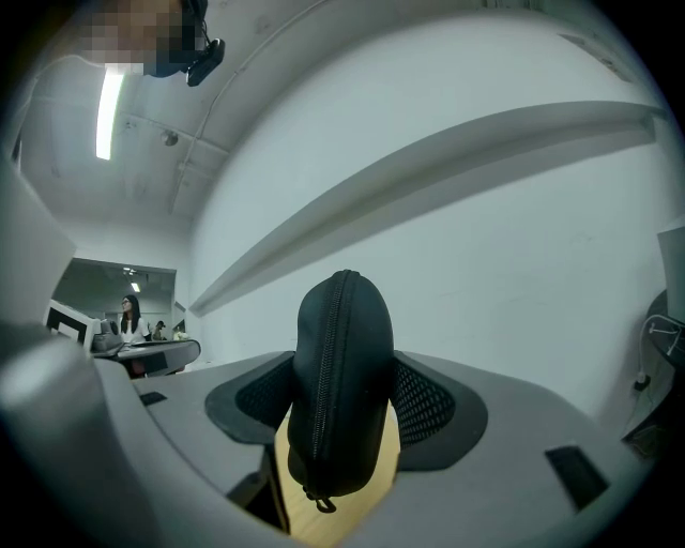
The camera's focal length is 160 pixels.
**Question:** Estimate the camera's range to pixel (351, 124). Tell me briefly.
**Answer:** The z-distance from the camera to pixel (351, 124) is 20.0in.

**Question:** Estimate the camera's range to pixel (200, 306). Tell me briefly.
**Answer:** The z-distance from the camera to pixel (200, 306) is 70.9in.

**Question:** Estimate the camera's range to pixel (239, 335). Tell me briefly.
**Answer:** The z-distance from the camera to pixel (239, 335) is 44.7in.

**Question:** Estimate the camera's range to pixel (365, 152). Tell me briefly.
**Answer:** The z-distance from the camera to pixel (365, 152) is 18.1in.

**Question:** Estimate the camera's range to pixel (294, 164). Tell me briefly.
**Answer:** The z-distance from the camera to pixel (294, 164) is 25.9in.

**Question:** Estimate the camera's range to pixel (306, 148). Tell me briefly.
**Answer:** The z-distance from the camera to pixel (306, 148) is 24.8in.

